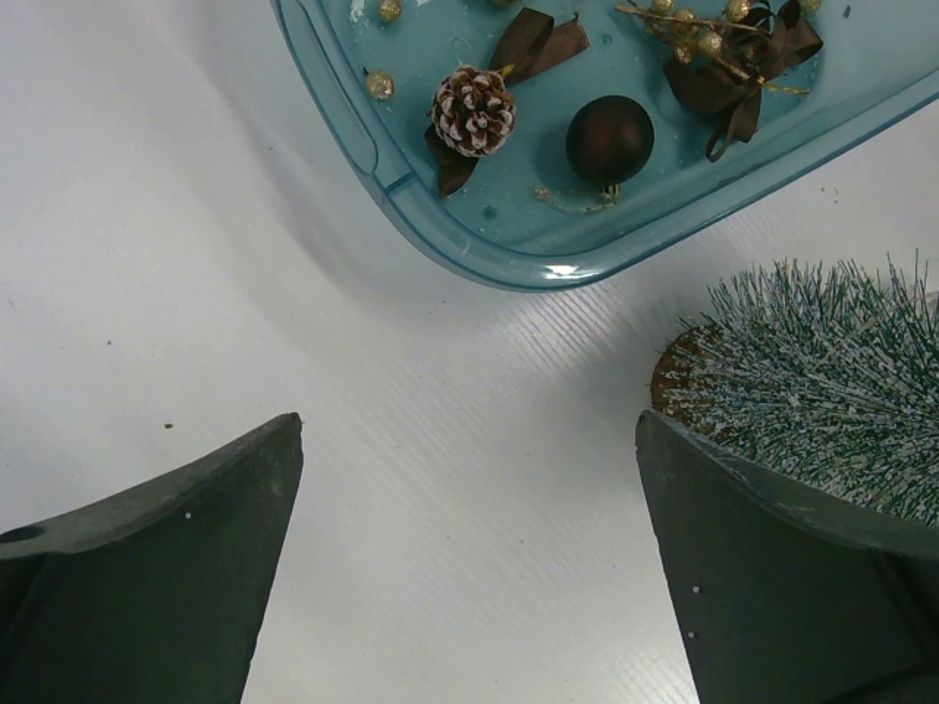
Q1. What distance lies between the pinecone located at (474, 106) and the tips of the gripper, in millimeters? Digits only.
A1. 204

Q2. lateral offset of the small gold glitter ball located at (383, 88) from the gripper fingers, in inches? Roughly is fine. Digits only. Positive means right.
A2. -2

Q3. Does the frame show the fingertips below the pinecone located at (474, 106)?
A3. yes

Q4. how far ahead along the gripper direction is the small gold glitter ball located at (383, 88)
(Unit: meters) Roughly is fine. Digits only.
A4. 0.23

